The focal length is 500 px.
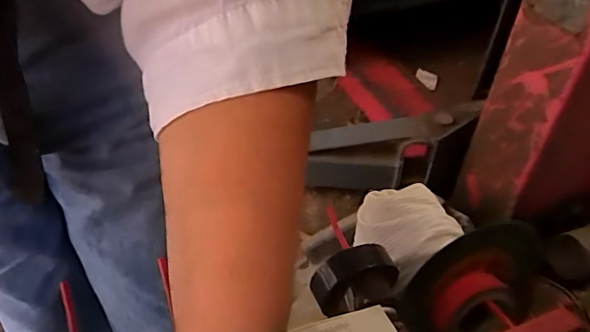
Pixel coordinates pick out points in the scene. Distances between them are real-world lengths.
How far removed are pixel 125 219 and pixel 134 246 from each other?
1.29 inches

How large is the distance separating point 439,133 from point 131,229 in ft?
2.94

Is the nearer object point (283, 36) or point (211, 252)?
point (211, 252)

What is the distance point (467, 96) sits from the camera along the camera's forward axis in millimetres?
2056

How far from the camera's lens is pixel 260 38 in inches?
8.19

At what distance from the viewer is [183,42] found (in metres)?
0.21

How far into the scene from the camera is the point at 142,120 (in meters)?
0.46

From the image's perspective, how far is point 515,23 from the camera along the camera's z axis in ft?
3.31

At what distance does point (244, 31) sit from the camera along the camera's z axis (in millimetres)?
207

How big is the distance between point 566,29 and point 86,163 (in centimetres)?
79.3

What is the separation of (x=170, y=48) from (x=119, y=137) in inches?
9.96

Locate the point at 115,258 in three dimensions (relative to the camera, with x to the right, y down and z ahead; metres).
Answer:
(-0.188, 0.097, 0.503)

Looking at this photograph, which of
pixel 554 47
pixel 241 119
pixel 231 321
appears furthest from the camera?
pixel 554 47

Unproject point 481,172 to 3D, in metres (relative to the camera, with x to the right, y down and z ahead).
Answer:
(0.406, 0.017, 1.136)

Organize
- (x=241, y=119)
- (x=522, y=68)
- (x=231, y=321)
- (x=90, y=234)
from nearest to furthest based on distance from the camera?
(x=231, y=321) < (x=241, y=119) < (x=90, y=234) < (x=522, y=68)

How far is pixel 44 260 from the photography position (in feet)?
1.71

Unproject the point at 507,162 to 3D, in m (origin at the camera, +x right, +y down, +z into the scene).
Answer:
(0.430, -0.004, 1.059)

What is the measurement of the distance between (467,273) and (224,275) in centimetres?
19.1

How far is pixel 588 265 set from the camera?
112.8 cm

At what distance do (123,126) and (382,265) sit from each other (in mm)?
263

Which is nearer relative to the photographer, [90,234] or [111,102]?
[111,102]

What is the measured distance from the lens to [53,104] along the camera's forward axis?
414 mm

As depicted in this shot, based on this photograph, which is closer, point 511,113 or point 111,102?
point 111,102
